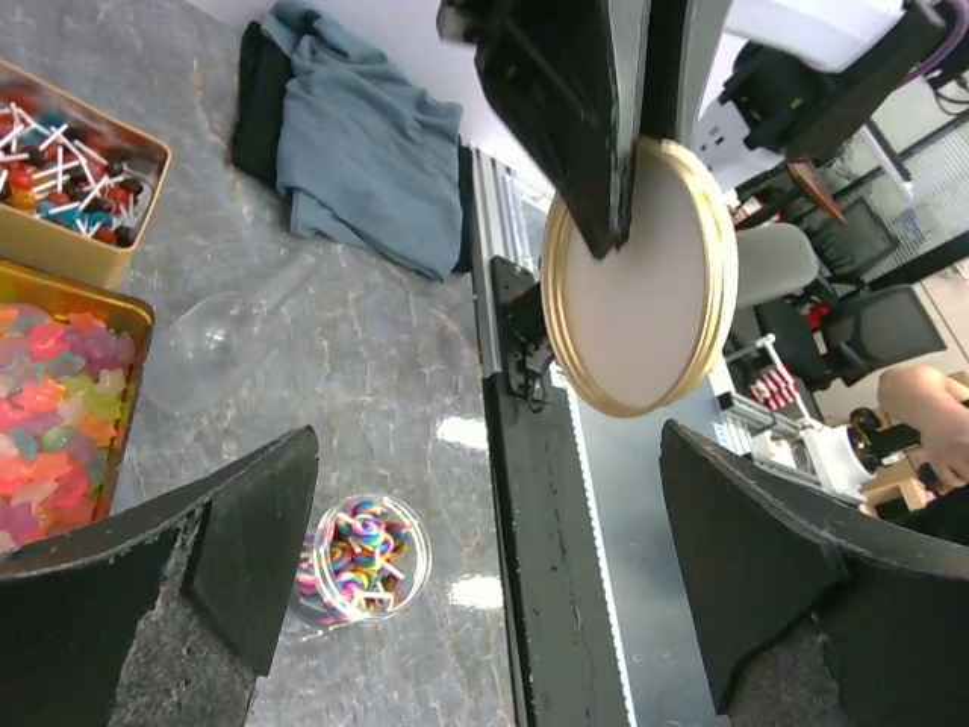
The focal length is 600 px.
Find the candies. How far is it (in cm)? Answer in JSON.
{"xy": [361, 549], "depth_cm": 40.8}
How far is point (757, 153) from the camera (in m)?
0.465
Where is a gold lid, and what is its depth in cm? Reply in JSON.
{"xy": [644, 280], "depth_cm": 16.6}
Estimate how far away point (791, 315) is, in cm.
309.1
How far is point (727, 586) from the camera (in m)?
0.106
